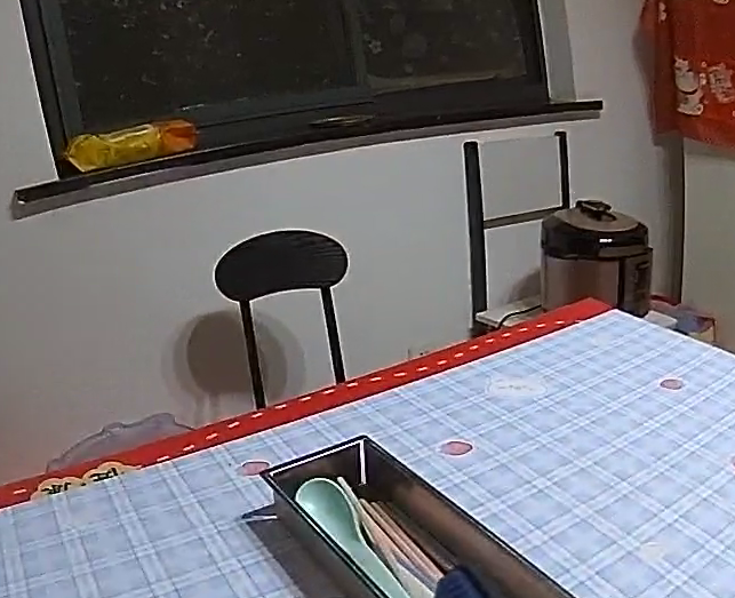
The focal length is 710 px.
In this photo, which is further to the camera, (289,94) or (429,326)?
(429,326)

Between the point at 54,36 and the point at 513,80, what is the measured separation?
4.124 feet

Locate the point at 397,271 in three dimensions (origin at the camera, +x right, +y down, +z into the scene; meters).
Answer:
(0.072, -0.065, 1.682)

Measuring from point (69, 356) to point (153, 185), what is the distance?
1.240 ft

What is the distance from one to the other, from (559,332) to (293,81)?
97.0cm

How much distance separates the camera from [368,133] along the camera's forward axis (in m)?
1.557

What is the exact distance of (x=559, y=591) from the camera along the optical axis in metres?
0.384

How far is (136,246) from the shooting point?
132.4 cm

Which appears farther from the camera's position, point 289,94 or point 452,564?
point 289,94

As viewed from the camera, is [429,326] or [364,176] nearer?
[364,176]

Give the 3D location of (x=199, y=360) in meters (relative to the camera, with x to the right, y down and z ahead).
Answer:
(-0.353, 0.129, 1.450)

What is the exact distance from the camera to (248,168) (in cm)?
142.3

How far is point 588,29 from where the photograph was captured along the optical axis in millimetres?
1909

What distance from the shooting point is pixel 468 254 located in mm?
1799

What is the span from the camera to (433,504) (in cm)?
48.9

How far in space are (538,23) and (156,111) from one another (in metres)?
1.181

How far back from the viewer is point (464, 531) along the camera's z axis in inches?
18.12

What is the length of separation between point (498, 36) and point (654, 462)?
1602mm

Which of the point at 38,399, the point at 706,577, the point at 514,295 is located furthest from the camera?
the point at 514,295

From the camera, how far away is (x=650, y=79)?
2065 mm

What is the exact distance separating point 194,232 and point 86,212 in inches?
8.91

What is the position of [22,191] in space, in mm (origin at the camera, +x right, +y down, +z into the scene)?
(-619, -211, 1173)

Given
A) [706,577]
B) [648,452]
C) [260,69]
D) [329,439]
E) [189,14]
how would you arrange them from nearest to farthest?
[706,577]
[648,452]
[329,439]
[189,14]
[260,69]
